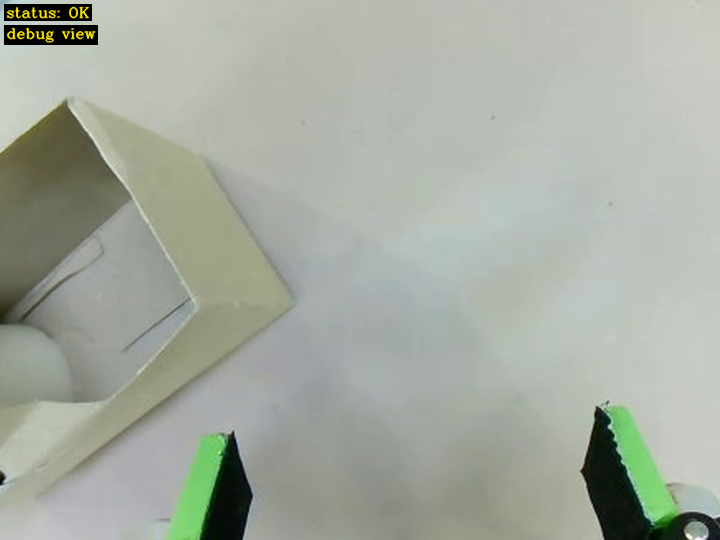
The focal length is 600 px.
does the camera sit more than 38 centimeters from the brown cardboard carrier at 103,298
No

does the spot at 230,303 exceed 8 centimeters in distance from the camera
Yes

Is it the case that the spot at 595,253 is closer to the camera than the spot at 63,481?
Yes

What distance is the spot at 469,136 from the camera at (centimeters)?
24.0 centimeters

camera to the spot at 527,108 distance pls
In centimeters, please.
23.7 centimeters

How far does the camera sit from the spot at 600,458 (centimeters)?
12.4 centimeters

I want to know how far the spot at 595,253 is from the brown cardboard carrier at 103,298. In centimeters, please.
21.9 centimeters

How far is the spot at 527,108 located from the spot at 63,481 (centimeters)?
28.0 centimeters

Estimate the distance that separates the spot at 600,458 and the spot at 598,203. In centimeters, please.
13.2 centimeters

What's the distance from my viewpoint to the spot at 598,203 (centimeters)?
22.9 centimeters

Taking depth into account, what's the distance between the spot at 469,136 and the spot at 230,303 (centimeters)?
12.3 centimeters

